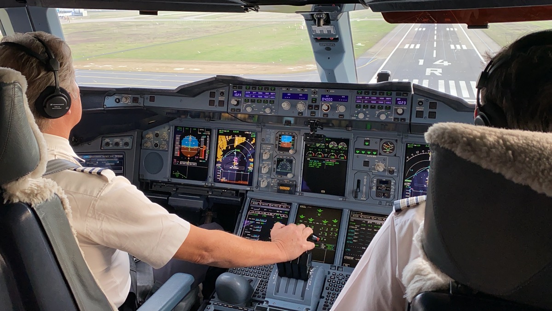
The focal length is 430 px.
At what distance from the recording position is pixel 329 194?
10.2ft

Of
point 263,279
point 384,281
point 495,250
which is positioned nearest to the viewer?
point 495,250

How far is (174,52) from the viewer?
370 centimetres

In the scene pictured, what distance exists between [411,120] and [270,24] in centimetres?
132

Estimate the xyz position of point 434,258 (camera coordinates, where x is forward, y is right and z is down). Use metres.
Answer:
(0.61, 0.22, 0.15)

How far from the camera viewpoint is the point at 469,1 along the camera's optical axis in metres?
1.50

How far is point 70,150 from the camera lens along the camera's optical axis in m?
1.40

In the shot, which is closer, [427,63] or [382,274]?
[382,274]

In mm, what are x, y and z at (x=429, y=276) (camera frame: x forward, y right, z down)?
(728, 260, 205)

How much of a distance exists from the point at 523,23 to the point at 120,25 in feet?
9.68

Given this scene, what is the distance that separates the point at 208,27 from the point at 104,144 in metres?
1.23

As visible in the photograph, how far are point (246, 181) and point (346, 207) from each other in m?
0.77

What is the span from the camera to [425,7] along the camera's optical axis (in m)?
1.65

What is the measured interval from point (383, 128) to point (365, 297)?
2071 mm

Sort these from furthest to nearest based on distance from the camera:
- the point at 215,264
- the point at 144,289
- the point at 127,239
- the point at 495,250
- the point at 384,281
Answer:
the point at 144,289 → the point at 215,264 → the point at 127,239 → the point at 384,281 → the point at 495,250

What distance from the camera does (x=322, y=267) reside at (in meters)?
2.83

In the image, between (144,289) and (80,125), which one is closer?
(144,289)

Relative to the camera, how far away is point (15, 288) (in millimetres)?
943

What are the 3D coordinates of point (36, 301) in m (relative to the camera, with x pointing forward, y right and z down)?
(0.96, -0.54, 0.33)

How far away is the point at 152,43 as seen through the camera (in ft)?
12.1

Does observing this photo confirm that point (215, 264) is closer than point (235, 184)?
Yes

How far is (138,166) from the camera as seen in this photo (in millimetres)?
3436

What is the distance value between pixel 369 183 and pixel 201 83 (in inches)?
53.8
